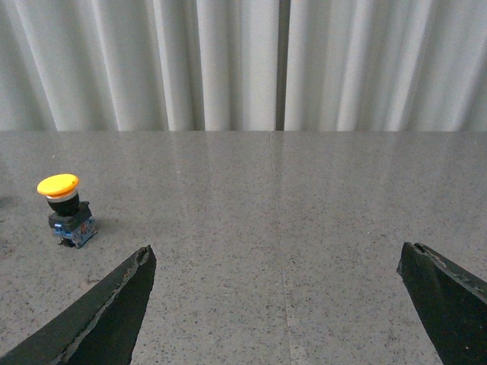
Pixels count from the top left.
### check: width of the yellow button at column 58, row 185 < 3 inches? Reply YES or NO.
YES.

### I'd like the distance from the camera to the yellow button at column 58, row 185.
That's 310 millimetres.

